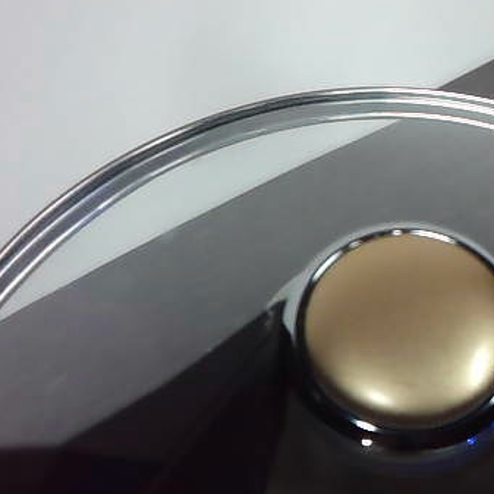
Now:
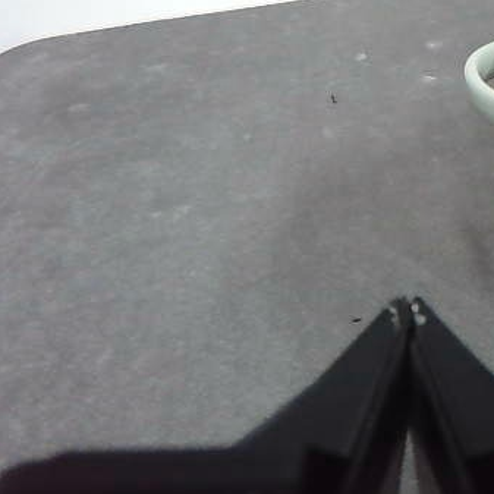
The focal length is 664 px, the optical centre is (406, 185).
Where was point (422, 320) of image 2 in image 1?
on the gripper
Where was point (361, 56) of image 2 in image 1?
hidden
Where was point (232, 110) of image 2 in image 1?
hidden
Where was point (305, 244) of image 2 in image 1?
out of view
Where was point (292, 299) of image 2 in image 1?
out of view
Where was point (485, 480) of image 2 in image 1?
on the gripper
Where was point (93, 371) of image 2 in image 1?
out of view
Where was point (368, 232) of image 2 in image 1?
out of view
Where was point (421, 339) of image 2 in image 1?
on the gripper
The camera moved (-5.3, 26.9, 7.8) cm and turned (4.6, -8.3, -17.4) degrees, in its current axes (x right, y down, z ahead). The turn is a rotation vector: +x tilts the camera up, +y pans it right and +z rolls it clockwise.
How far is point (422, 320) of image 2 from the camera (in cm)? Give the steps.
Same point in image 1: it moves with the camera, so can't triangulate
Depth ~ 11.8 cm
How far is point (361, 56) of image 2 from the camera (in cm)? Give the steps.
Same point in image 1: hidden, so can't triangulate
Depth ~ 57.5 cm
